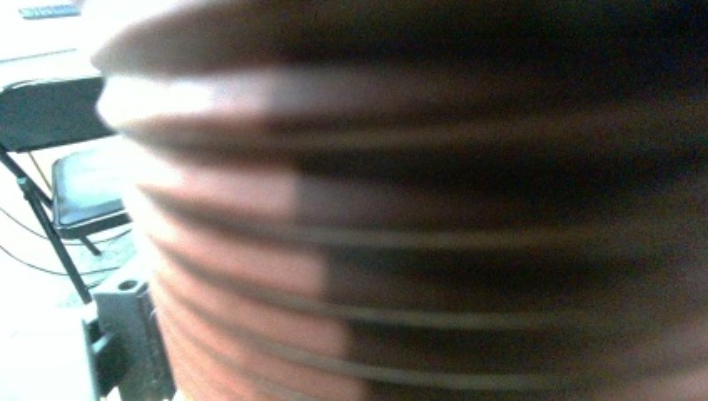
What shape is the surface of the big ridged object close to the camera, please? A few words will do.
Curved, with rounded ridges
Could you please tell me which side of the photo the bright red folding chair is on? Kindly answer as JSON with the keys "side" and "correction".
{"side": "left", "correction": "The folding chair is black, not bright red."}
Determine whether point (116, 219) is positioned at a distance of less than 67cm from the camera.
No.
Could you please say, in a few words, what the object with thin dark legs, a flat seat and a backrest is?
A folding chair
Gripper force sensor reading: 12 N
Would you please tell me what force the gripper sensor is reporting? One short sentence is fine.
The gripper force sensor is reporting 12 N.
